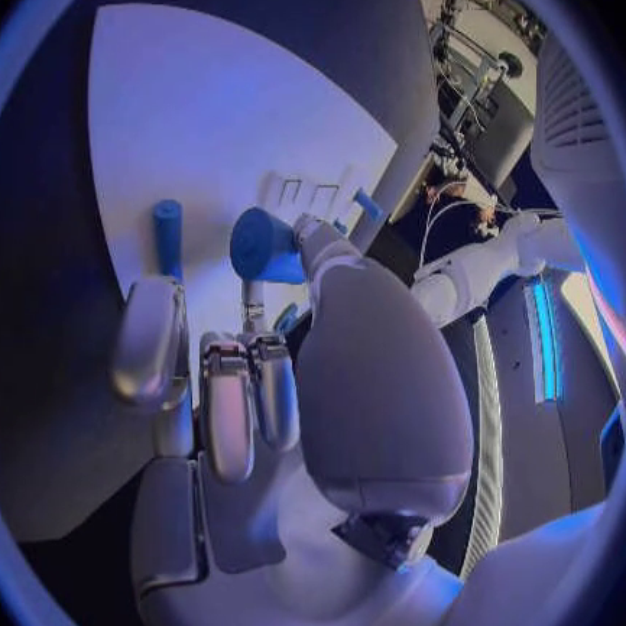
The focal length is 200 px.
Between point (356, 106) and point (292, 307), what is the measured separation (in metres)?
0.289

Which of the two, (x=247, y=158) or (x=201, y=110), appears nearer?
(x=201, y=110)

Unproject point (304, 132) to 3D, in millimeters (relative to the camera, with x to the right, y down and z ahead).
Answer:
(-5, -107, 121)

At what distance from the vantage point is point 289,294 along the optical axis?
1.089 feet

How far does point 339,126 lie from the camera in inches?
5.65

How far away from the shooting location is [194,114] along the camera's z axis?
6.1cm

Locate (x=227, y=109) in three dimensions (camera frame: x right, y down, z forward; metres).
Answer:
(-0.041, -0.082, 0.071)

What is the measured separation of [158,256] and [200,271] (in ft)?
0.126

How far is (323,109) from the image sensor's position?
0.117 meters

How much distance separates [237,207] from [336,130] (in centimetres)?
10.5

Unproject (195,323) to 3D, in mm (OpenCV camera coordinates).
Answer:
(-108, 8, 160)

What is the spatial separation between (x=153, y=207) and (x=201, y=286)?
7.3 centimetres

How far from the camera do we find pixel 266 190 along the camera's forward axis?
0.133 m

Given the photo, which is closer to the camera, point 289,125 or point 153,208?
point 153,208

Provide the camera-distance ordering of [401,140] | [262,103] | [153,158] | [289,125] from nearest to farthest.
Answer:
[153,158] → [262,103] → [289,125] → [401,140]

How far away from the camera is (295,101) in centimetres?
9.7

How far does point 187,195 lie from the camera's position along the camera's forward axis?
0.085 metres

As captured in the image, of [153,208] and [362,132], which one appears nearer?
[153,208]

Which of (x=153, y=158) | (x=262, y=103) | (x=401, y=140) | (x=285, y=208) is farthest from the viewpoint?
(x=401, y=140)

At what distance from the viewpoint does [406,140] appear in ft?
0.996

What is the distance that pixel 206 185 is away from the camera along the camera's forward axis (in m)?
0.091

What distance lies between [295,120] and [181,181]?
8.2 cm

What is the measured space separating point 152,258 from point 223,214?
51 mm
